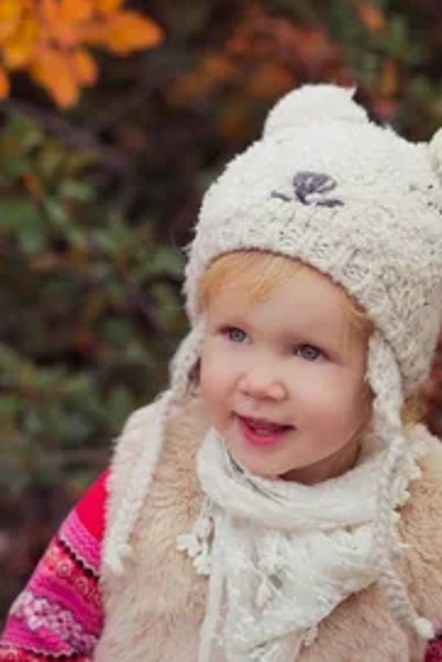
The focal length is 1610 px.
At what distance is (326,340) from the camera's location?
191 cm

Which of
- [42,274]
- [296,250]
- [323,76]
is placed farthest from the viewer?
[42,274]

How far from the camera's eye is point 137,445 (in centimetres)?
210

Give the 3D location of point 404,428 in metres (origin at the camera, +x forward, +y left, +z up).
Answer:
(2.07, -0.24, -0.13)

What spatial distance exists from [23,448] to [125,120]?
1615 millimetres

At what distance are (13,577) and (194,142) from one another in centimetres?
138

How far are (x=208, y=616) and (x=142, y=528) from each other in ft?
0.47

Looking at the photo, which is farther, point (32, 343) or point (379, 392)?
point (32, 343)

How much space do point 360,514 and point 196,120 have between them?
2.80m

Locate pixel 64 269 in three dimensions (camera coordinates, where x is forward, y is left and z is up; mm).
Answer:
(3497, 338, 132)

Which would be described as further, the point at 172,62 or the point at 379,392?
the point at 172,62

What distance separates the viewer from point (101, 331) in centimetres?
405

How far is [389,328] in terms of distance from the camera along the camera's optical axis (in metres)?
1.94

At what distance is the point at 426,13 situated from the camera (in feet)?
14.9

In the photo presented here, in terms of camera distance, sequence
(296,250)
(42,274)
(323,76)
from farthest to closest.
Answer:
(42,274) > (323,76) > (296,250)

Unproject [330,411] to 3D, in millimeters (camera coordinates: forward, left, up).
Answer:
(1918, -131, -96)

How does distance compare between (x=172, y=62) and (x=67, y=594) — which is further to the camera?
(x=172, y=62)

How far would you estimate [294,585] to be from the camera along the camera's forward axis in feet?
6.36

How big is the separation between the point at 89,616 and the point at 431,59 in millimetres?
2782

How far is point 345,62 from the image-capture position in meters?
3.45

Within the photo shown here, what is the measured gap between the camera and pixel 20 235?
3327 mm

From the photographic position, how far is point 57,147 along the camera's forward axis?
11.1ft

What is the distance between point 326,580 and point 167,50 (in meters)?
2.87
